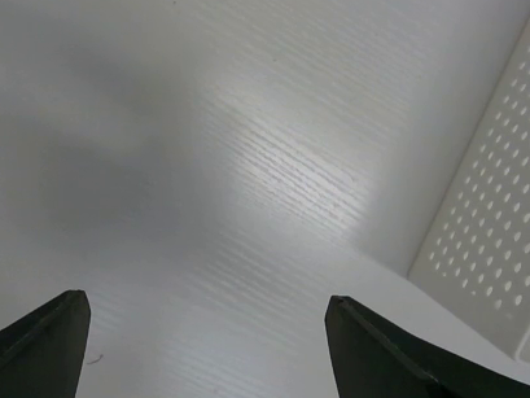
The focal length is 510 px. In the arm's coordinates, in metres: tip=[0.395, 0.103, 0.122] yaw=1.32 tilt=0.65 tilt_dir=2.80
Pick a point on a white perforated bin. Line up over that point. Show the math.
White perforated bin: at (518, 256)
Where the gripper would land: (189, 223)
Offset right in the picture: about 0.142 m
Offset up in the picture: about -0.004 m
Picture right, in the arm's axes = (cos(yaw), sin(yaw)) = (cos(1.32), sin(1.32)) = (0.248, 0.969)
Picture up, in the arm's axes = (-sin(yaw), cos(yaw)) = (-0.969, 0.248)
Move = offset right * picture right + offset up * picture up = 0.142 * (0.248, 0.969) + (-0.004) * (-0.969, 0.248) = (0.039, 0.137) m
Goal = tip + move = (0.395, 0.103) + (0.039, 0.137) = (0.434, 0.240) m
Distance to move = sqrt(0.039^2 + 0.137^2) = 0.142 m
Lined up to begin with (within 0.02 m)? 0.142 >= 0.02, so no
